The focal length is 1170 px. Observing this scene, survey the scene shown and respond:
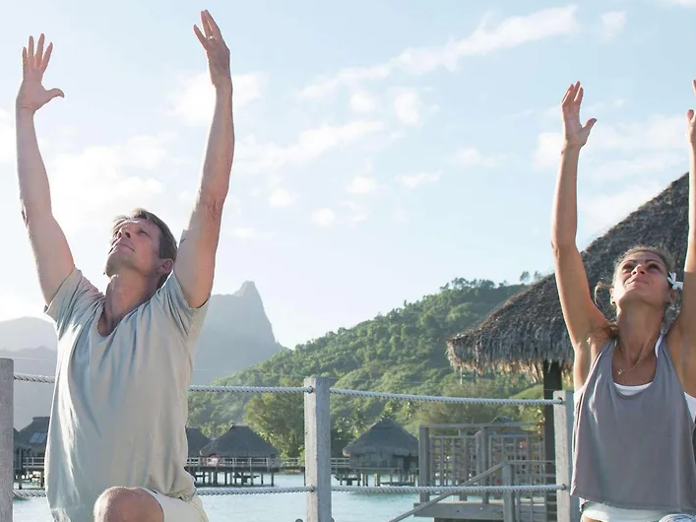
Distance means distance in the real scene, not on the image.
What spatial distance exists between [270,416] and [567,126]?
255 ft

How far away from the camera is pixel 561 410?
5.82 meters

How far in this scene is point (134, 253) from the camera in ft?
7.43

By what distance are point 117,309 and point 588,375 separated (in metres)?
1.14

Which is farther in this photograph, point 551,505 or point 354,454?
point 354,454

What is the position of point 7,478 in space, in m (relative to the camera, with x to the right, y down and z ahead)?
(-1.17, 0.75, 3.89)

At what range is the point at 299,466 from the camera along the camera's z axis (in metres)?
64.0

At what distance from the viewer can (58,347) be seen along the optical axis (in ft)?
7.16

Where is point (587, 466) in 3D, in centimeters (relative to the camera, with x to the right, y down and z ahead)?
(52, 46, 273)

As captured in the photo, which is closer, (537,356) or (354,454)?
(537,356)

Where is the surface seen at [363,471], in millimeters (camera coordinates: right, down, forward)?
(674, 9918, 55622)

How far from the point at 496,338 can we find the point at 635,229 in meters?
1.98

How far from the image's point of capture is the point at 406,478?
57.9 m

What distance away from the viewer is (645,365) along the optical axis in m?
2.70

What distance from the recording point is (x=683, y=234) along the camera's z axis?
1201 cm

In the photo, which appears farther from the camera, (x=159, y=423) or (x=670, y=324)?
(x=670, y=324)

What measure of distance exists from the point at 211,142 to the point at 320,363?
68.2 metres

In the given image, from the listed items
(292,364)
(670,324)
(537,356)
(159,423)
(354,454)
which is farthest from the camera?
(292,364)

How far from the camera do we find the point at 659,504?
8.67 ft

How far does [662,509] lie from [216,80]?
4.34 ft

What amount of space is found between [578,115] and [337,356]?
221 feet

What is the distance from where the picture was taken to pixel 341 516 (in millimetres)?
35093

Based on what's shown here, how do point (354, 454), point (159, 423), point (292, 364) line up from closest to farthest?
1. point (159, 423)
2. point (354, 454)
3. point (292, 364)
